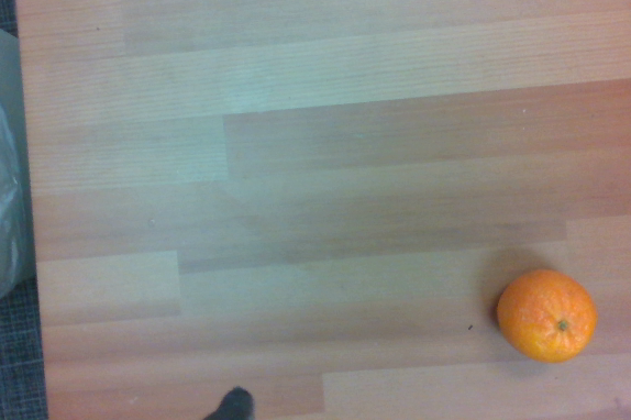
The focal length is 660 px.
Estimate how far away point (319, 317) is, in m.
0.429
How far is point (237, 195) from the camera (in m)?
0.430
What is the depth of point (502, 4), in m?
0.427
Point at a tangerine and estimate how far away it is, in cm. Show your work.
Position in the image: (546, 315)
Edges: (515, 347), (578, 284)
Apparent span = √((578 − 515)² + (347 − 284)²) = 89 px
True span ≈ 5.3 cm
Distance from the camera = focal length × true span ÷ apparent span = 660 × 5.3 ÷ 89 = 39.3 cm
